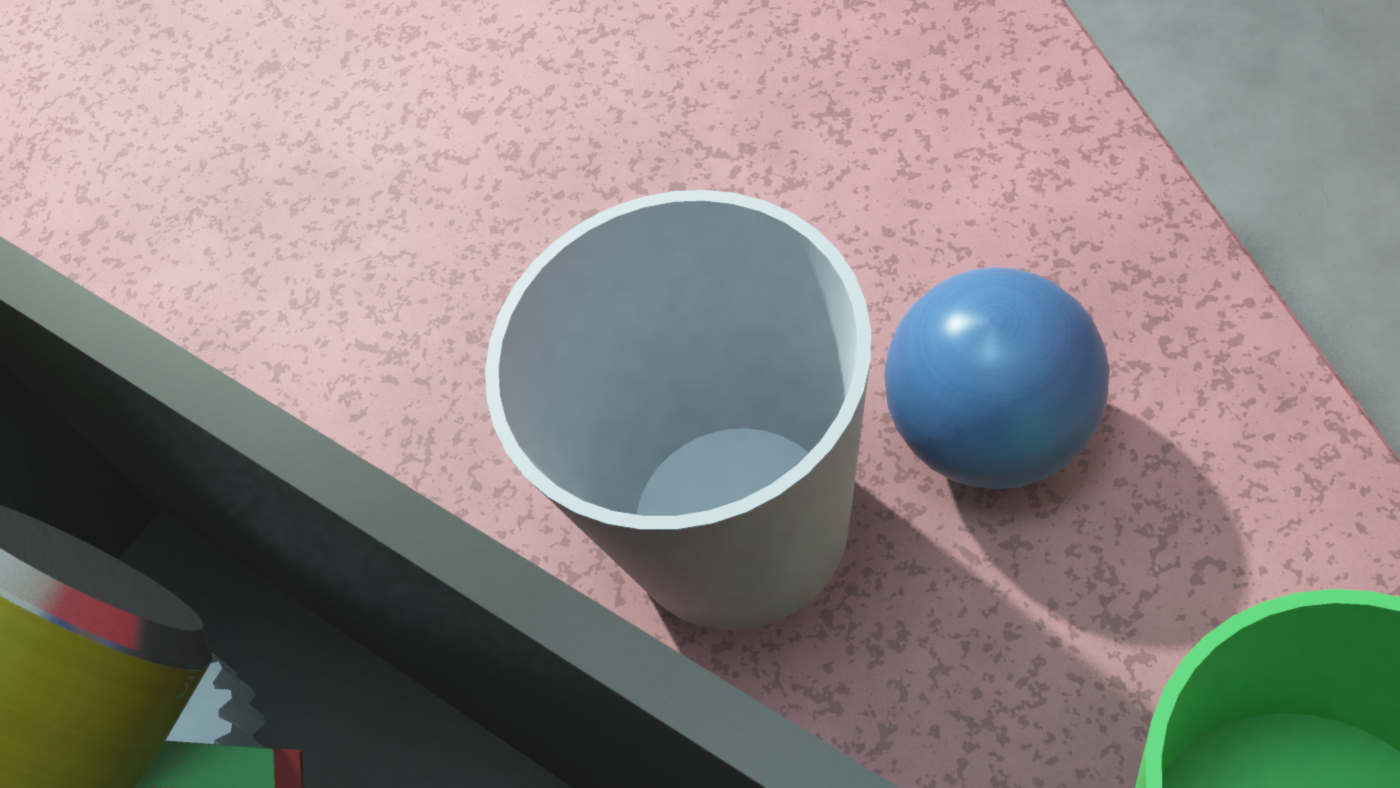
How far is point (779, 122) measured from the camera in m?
0.501

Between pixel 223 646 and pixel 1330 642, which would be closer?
pixel 1330 642

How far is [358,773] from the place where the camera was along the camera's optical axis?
1.371 feet

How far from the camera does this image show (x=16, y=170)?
54.6 centimetres

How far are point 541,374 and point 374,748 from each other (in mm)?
114

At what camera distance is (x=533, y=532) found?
1.466 ft

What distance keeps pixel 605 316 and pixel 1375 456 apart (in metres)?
0.202

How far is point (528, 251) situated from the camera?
494 millimetres

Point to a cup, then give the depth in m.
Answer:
[692,398], 0.434 m

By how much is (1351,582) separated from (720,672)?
0.524ft

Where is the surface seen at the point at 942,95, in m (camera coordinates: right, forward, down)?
(0.075, 0.496, -0.092)

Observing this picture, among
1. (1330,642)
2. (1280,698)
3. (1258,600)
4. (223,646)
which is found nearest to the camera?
(1330,642)

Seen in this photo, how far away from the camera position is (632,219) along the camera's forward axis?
379 millimetres

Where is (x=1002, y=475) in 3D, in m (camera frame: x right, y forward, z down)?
(0.075, 0.399, 0.020)

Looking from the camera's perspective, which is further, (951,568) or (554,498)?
(951,568)

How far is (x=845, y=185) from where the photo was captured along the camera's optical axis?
1.594ft

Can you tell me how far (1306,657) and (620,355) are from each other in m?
0.176

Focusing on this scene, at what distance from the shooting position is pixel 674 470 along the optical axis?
0.444 metres
